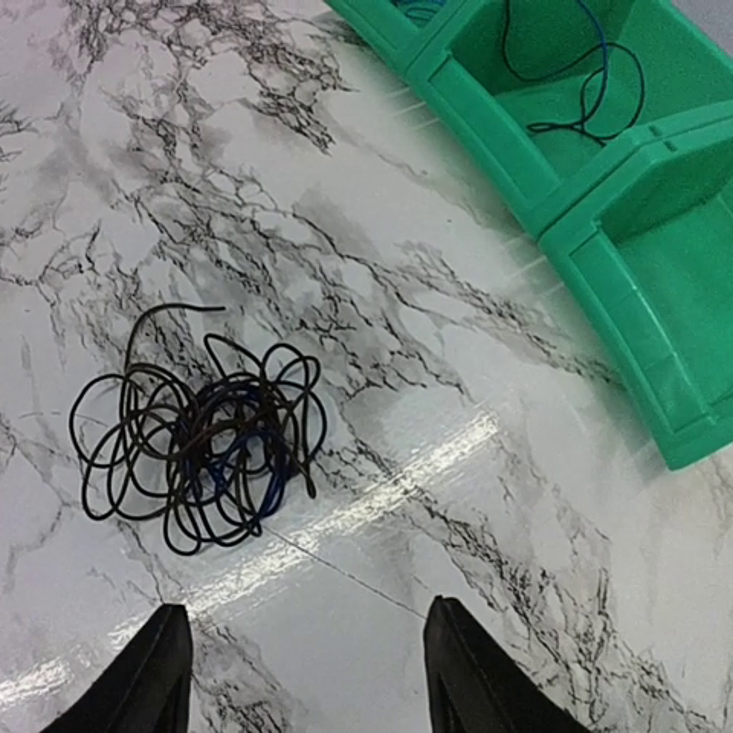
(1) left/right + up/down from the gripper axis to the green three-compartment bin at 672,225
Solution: 0.214 metres to the right, 0.051 metres up
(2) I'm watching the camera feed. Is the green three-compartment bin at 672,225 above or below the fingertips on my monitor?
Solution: above
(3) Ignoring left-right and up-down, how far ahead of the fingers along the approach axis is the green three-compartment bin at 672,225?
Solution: 0.196 metres
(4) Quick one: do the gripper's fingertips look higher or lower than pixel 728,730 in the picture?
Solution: higher
